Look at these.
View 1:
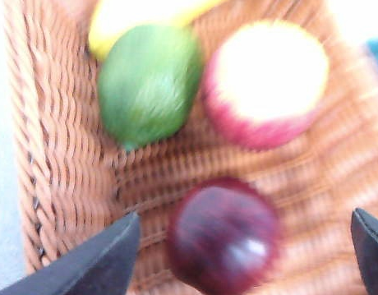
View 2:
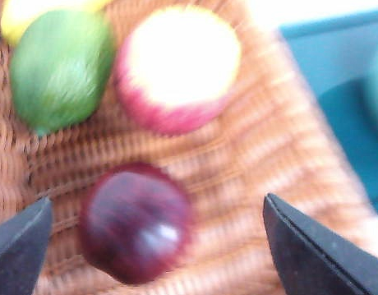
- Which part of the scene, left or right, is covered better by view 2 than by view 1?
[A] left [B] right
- B
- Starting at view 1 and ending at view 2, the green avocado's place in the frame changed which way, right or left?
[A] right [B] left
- B
